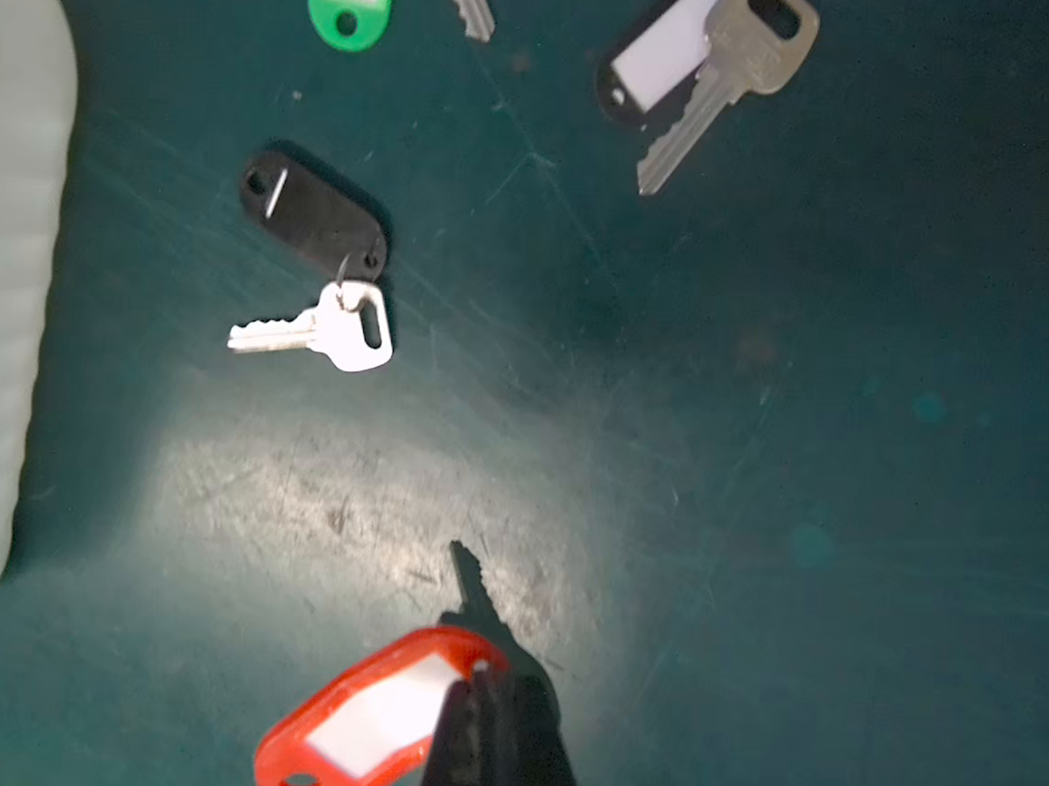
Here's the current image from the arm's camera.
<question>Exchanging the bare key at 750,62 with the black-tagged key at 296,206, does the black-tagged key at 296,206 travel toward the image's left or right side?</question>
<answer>right</answer>
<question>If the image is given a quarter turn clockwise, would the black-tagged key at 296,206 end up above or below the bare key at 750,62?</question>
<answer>above</answer>
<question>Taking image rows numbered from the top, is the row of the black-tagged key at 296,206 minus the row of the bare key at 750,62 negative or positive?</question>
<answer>positive</answer>
